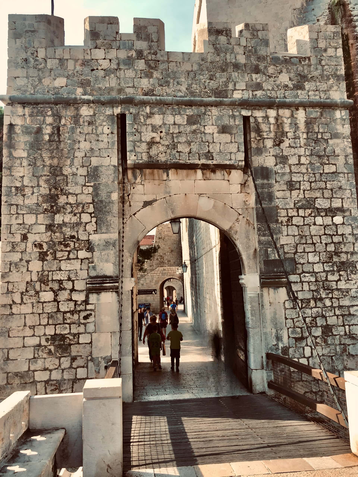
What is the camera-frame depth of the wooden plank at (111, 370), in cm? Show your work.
Opposite edges: (116, 360), (109, 378)
Real span parallel to the image plane ≈ 25.1 cm
Apparent span = √((116 - 109)² + (378 - 360)²) = 19 px
Focal length ≈ 340 px
Depth = focal length · real span / apparent span = 340 · 25.1 / 19 = 449.2 cm
